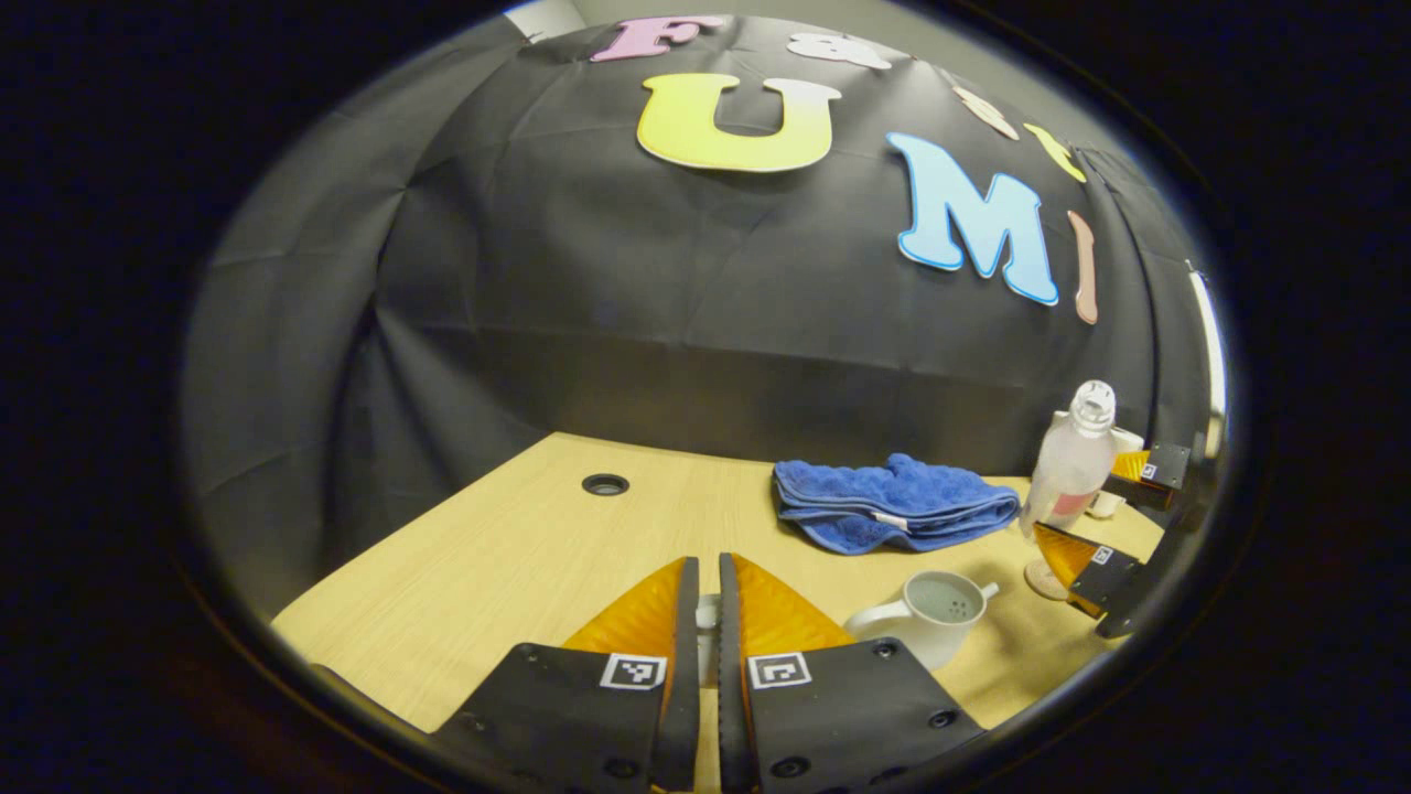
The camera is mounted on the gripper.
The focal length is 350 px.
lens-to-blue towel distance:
35.1 centimeters
